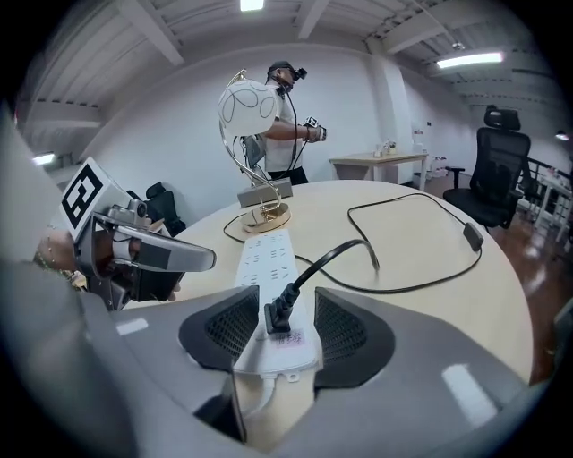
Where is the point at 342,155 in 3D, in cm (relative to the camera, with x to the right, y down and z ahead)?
(83.6, -105.2, 180.5)

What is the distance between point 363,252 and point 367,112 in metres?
2.502

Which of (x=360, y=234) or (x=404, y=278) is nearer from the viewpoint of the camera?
(x=404, y=278)

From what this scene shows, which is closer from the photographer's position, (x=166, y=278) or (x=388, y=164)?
(x=166, y=278)

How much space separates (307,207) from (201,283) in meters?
0.340

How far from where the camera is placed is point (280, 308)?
0.104 m

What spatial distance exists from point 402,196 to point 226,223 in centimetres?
58.3

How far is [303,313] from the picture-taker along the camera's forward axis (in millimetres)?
119

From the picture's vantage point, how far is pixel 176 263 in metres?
0.105

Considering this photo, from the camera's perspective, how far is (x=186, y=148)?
1.369 m

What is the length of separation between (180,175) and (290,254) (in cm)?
206.0

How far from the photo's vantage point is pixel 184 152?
1383 millimetres

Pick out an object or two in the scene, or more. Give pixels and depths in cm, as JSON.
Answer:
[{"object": "black plug", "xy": [277, 310], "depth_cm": 10.5}]

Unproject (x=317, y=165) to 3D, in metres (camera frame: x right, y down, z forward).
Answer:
(0.443, -0.868, 1.817)

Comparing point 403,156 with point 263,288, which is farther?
point 403,156

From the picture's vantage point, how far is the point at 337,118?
1553mm

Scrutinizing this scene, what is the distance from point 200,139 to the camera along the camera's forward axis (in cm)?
136.3

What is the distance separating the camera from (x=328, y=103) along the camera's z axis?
1442 mm
